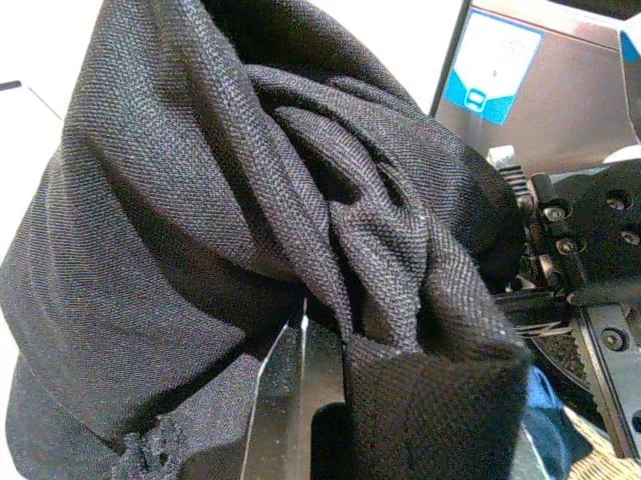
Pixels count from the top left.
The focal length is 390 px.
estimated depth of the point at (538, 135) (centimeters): 32.4
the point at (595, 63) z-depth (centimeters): 27.4
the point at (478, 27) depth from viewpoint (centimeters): 31.4
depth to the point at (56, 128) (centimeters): 124.3
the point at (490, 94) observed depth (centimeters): 33.4
